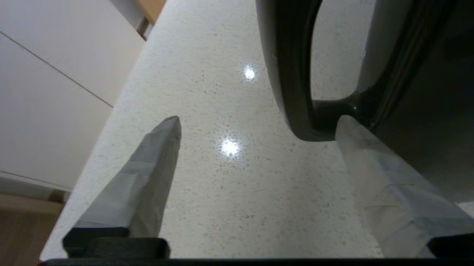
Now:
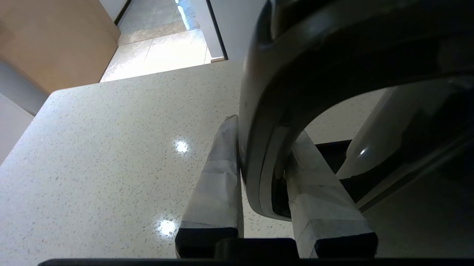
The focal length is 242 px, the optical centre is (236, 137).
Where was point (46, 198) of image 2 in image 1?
[205, 54]
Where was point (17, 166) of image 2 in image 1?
[166, 29]
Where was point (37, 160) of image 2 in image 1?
[185, 23]
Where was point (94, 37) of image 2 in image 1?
out of view
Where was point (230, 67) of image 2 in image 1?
out of view
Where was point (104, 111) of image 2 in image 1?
out of view
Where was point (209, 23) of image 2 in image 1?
out of view
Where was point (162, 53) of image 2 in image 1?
out of view
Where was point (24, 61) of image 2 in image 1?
out of view
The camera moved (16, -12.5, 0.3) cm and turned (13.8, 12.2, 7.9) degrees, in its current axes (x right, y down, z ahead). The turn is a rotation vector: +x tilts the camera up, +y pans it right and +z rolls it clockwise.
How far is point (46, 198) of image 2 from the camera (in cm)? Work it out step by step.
In image 1: (205, 54)
Lens distortion: small
Corrected for the turn = (205, 54) rotated by (-13.8, -12.2, -7.9) degrees = (146, 121)
Parallax in x = 146 - 46 = 100 px
Pixels from centre = 146 - 236 = -90 px
Depth = (focal length · move right - pixels from centre · move ahead) / parallax = (242 · 16 - (-90) · 0.3) / 100 = (3872 - (-27)) / 100 = 3899 / 100 = 39.0 cm
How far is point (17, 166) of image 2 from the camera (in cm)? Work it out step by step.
In image 1: (166, 29)
Lens distortion: small
Corrected for the turn = (166, 29) rotated by (-13.8, -12.2, -7.9) degrees = (102, 101)
Parallax in x = 102 - 17 = 85 px
Pixels from centre = 102 - 236 = -134 px
Depth = (focal length · move right - pixels from centre · move ahead) / parallax = (242 · 16 - (-134) · 0.3) / 85 = (3872 - (-40.2)) / 85 = 3912.2 / 85 = 46.0 cm
